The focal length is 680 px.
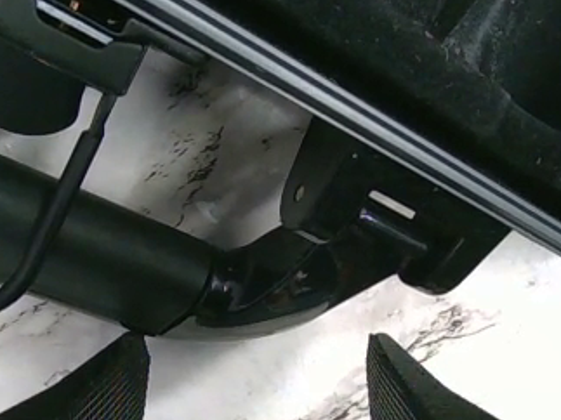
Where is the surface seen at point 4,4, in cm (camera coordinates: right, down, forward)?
(-3.1, -2.3, 7.9)

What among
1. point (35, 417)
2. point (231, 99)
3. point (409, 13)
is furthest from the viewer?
point (231, 99)

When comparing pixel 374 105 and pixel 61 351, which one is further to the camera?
pixel 61 351

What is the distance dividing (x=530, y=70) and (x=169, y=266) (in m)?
0.09

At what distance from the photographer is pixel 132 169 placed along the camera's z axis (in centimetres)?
14.1

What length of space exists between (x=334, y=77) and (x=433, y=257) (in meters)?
0.04

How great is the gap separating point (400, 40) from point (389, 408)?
0.06 m

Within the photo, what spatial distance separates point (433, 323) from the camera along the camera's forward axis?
182 mm

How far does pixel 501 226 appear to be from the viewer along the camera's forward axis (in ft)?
0.38

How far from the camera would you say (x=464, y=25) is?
5.57 inches

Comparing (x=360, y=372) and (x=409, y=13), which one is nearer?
(x=409, y=13)

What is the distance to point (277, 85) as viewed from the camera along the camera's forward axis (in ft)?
0.30

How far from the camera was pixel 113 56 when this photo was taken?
8.5 cm

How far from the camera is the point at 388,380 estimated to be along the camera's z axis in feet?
0.38

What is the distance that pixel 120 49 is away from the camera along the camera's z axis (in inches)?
3.34

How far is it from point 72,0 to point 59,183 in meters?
0.04

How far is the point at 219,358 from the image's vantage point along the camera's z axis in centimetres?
16.5

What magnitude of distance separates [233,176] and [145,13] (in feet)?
0.23

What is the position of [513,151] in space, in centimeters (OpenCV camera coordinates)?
(3.9, -1.0, 11.5)

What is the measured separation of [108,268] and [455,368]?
0.11 metres

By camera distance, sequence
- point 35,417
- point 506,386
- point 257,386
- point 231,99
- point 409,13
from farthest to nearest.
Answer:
point 506,386, point 257,386, point 231,99, point 409,13, point 35,417

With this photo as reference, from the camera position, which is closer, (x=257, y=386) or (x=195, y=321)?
(x=195, y=321)

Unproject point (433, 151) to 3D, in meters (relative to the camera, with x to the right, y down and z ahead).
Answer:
(0.023, -0.009, 0.102)
